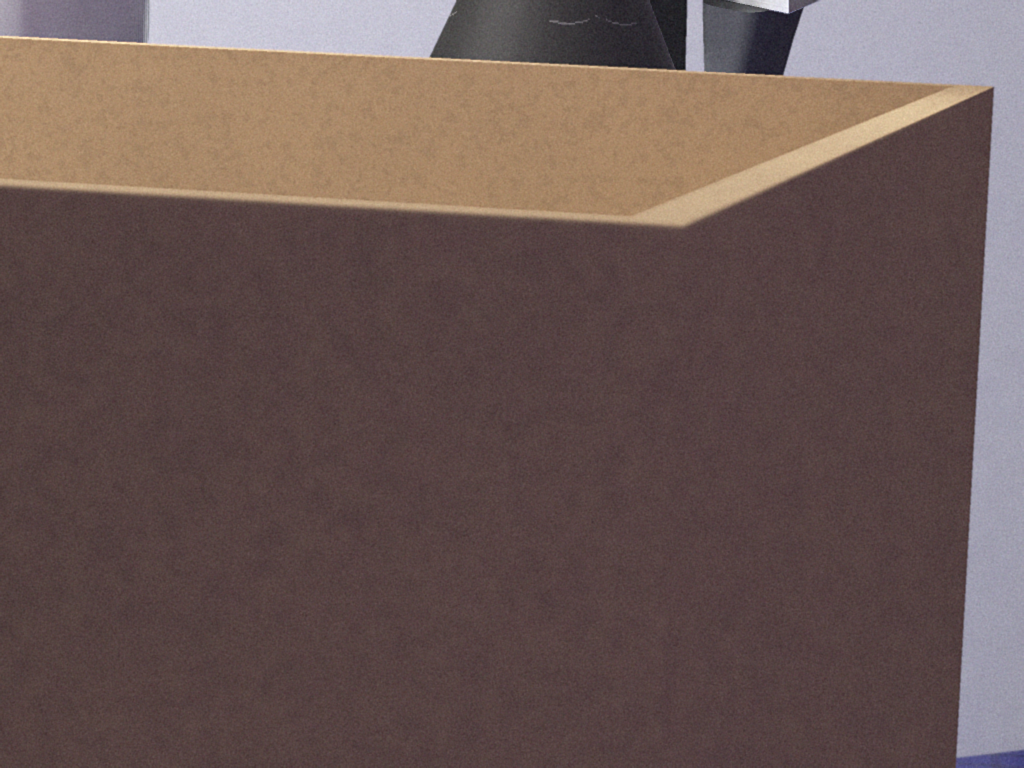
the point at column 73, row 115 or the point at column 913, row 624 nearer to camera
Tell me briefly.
The point at column 913, row 624 is the nearer one.

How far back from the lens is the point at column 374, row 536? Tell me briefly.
About 38.5 cm.

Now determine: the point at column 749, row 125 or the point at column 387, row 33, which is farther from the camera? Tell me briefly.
Farther: the point at column 387, row 33

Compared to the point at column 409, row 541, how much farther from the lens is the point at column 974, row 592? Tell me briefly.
About 400.8 cm.

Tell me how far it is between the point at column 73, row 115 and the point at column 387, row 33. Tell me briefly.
About 318.2 cm, straight-line.

